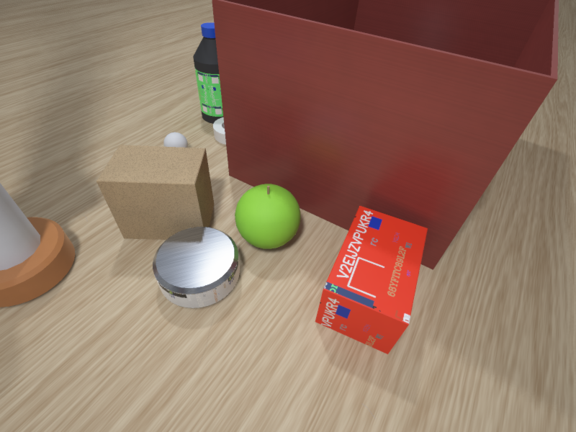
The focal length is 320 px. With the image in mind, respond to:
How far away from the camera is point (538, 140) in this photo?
592 millimetres

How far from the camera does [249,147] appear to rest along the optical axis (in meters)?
0.41

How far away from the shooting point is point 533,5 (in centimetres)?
48.0

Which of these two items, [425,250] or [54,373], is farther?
[425,250]

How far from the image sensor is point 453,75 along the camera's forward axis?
24.4 cm

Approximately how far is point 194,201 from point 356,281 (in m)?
0.18

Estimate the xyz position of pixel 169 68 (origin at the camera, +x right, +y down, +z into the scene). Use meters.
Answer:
(-0.269, -0.335, 0.727)

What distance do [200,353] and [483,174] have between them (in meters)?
0.30

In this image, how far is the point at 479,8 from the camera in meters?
0.52

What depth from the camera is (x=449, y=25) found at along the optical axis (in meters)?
0.55

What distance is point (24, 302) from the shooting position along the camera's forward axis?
1.020ft

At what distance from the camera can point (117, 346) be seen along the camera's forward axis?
291mm

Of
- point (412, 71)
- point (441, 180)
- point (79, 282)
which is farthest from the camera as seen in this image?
point (79, 282)

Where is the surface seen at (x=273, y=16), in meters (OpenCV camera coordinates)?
(-0.013, -0.182, 0.291)

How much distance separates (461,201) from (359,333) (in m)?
0.16

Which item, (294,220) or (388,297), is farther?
(294,220)

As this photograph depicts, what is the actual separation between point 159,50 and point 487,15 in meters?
0.71
